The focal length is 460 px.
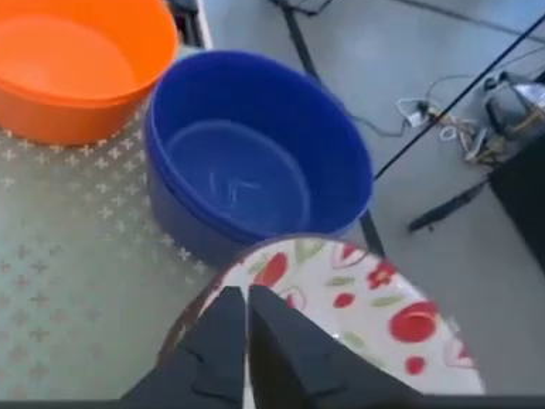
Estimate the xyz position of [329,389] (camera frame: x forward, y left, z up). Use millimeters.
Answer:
(62, -7, -25)

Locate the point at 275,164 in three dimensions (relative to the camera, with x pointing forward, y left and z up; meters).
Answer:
(0.291, -0.001, 0.024)

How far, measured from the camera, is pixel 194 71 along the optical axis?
0.244m

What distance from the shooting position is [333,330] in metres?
0.187

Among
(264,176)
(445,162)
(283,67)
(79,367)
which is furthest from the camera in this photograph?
(445,162)

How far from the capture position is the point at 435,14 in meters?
3.125

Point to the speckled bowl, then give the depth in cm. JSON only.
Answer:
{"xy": [370, 309], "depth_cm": 18.5}

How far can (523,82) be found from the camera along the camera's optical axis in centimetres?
280.2

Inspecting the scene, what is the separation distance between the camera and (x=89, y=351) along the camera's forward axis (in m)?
0.187

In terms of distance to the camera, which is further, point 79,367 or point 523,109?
point 523,109

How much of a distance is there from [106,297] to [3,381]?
0.181 feet

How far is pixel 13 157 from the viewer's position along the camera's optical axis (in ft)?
0.717

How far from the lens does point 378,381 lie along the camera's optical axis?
0.065 m

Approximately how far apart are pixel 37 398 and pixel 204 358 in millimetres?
142

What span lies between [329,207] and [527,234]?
224.0 centimetres

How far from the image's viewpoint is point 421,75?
260.6cm

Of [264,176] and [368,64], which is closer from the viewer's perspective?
[264,176]

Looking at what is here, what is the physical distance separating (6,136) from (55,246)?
69 mm
